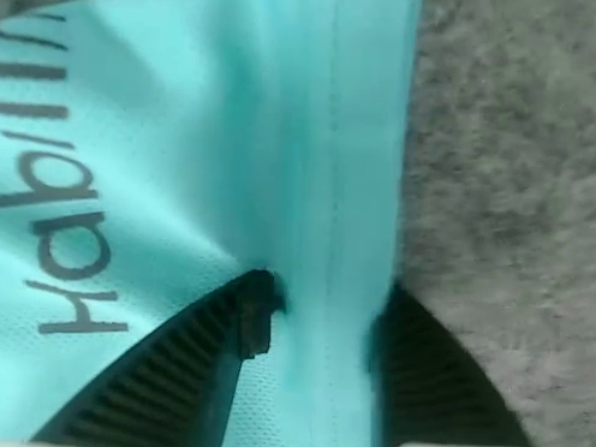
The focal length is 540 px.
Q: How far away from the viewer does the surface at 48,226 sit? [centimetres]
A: 12.0cm
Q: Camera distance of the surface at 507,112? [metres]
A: 0.113m
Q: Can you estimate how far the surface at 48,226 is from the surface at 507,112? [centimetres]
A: 10.2cm
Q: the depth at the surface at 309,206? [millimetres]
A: 117mm
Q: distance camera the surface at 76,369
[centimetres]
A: 13.8cm
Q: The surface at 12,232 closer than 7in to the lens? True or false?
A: true
